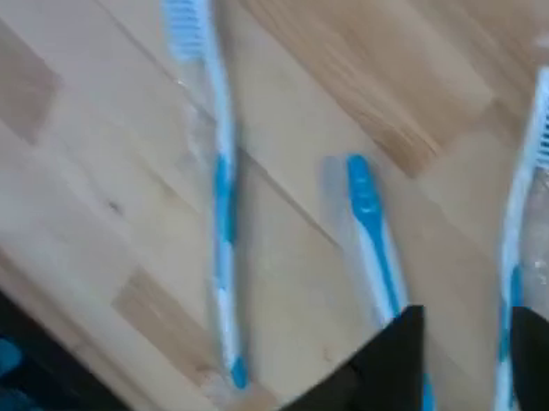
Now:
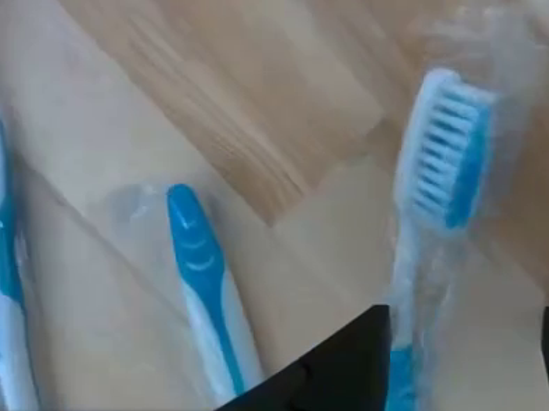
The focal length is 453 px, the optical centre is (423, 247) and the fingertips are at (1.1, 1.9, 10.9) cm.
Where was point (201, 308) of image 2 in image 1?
[368, 239]
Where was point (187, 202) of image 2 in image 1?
[360, 166]
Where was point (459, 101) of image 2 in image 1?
out of view
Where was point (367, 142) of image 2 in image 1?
[483, 118]
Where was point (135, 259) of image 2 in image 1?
[316, 212]
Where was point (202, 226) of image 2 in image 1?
[369, 182]
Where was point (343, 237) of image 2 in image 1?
[465, 185]
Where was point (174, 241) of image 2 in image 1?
[352, 193]
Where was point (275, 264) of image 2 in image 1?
[416, 207]
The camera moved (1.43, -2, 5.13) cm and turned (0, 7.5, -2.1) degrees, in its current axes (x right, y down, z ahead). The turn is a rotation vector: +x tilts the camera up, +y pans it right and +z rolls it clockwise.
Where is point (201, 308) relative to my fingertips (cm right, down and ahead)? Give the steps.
Same point in image 1: (368, 239)
Lens distortion: small
Without the rotation = (368, 239) rotated by (0, -7.5, 2.1) degrees = (307, 236)
Disparity in x = 307 - 201 = 106 px
Pixels from centre = 307 - 423 = -116 px
Depth = (focal length * move right - pixels from centre * move ahead) / disparity = (453 * 1.43 - (-116) * 5.13) / 106 = (647.79 - (-595.08)) / 106 = 1242.87 / 106 = 11.7 cm
Right of the camera = (x - centre x) * depth / focal length = (201 - 423) * 11.7 / 453 = -5.7 cm
Down from the camera = (y - centre y) * depth / focal length = (308 - 247) * 11.7 / 453 = 1.6 cm
Offset = (right, down, depth) - fingertips = (-5.7, 1.6, 11.7) - (1.1, 1.9, 10.9) = (-6.8, -0.3, 0.8) cm
Would closing now pinch that exact spot? no
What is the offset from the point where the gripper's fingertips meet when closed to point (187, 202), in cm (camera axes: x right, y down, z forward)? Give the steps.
Same point in image 1: (360, 166)
Lens distortion: small
Without the rotation = (360, 166) rotated by (0, -7.5, 2.1) degrees = (301, 160)
Disparity in x = 301 - 187 = 114 px
Pixels from centre = 301 - 423 = -122 px
Depth = (focal length * move right - pixels from centre * move ahead) / disparity = (453 * 1.43 - (-122) * 5.13) / 114 = (647.79 - (-625.86)) / 114 = 1273.65 / 114 = 11.2 cm
Right of the camera = (x - centre x) * depth / focal length = (187 - 423) * 11.2 / 453 = -5.8 cm
Down from the camera = (y - centre y) * depth / focal length = (202 - 247) * 11.2 / 453 = -1.1 cm
Offset = (right, down, depth) - fingertips = (-5.8, -1.1, 11.2) - (1.1, 1.9, 10.9) = (-6.9, -3.0, 0.3) cm
Would closing now pinch that exact spot? no
